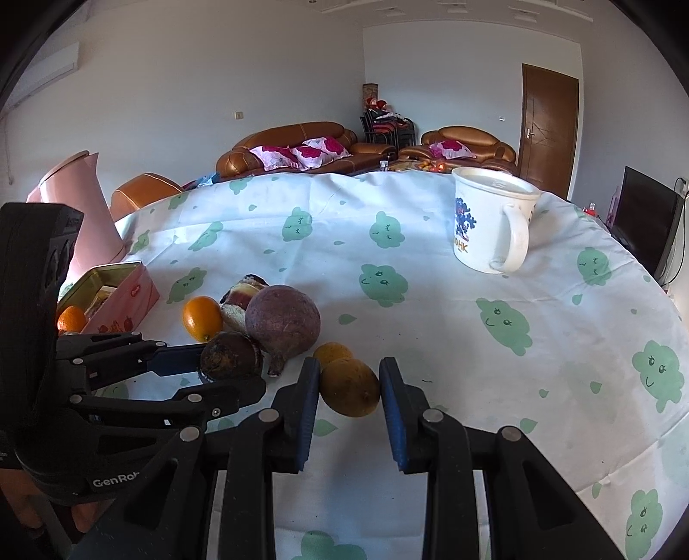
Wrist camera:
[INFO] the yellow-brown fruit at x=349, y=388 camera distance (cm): 10.7
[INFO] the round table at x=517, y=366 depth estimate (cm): 16.0
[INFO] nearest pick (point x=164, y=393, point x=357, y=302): point x=164, y=393
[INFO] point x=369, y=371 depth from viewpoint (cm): 11.5
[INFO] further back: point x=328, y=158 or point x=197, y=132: point x=328, y=158
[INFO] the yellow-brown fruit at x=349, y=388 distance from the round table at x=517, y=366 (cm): 13.5
